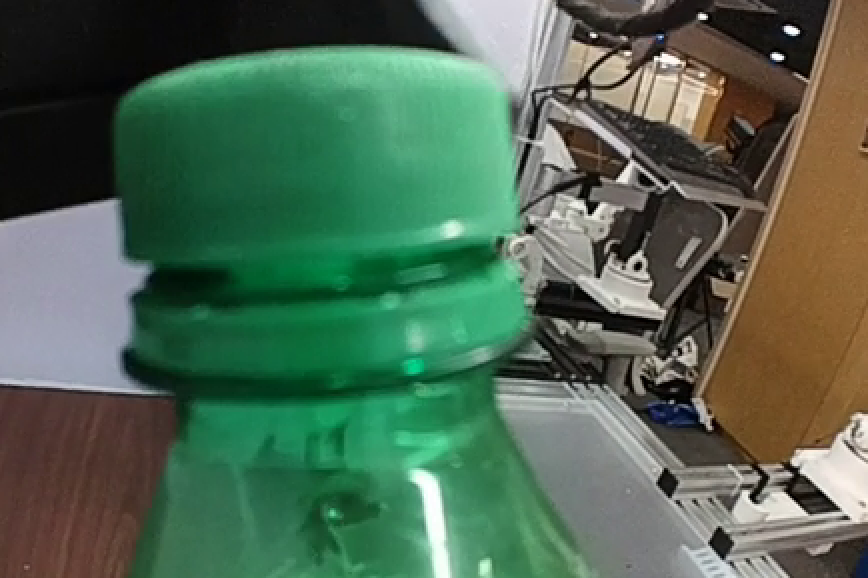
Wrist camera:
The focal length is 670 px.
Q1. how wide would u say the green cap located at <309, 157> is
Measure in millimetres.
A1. approximately 36 mm

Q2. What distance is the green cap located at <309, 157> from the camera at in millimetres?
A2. approximately 52 mm

